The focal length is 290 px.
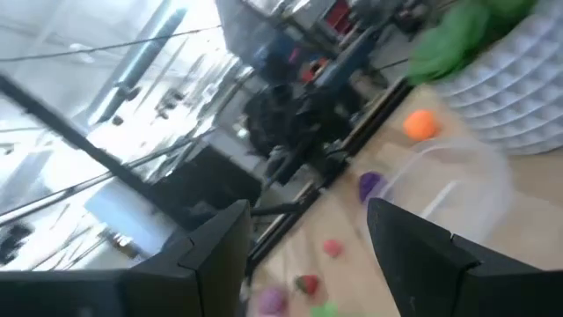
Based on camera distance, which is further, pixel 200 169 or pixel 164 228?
pixel 200 169

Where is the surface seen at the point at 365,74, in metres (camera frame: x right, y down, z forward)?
(0.430, -0.442, 1.470)

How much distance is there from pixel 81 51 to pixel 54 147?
125.6cm

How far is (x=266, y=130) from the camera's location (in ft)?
1.919

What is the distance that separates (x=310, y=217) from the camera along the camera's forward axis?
72.6 centimetres

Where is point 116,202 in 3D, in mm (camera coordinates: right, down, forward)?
(-2189, 565, 3752)

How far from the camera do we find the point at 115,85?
11.543 ft

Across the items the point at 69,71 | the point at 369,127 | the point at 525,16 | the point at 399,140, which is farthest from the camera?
the point at 69,71

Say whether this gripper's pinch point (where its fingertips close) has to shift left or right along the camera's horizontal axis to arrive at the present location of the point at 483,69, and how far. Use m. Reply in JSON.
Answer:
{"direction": "right", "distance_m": 0.174}

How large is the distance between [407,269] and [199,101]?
460.0 cm

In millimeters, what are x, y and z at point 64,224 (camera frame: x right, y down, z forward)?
(-2929, 859, 3808)

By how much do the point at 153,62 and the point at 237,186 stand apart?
7.542ft

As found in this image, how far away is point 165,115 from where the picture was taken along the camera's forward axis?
14.093 ft

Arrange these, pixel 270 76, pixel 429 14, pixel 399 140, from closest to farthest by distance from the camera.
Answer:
1. pixel 399 140
2. pixel 270 76
3. pixel 429 14

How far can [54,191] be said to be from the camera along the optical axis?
3276 mm

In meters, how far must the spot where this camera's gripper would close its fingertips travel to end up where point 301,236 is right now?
0.606

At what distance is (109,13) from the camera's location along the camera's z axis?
3029 millimetres

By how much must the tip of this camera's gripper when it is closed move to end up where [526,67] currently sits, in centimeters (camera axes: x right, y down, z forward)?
(20.3, -10.0, 13.8)

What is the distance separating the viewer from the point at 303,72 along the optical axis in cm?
114.5

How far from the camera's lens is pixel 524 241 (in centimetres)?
24.9

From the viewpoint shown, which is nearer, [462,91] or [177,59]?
[462,91]

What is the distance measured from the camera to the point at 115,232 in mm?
3758

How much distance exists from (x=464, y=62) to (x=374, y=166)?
355 millimetres

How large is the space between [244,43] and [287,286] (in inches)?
42.22

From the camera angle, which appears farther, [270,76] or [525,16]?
[270,76]

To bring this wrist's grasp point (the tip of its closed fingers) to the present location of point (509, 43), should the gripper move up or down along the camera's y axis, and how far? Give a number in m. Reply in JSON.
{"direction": "up", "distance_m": 0.119}

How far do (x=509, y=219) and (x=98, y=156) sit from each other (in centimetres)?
84.5
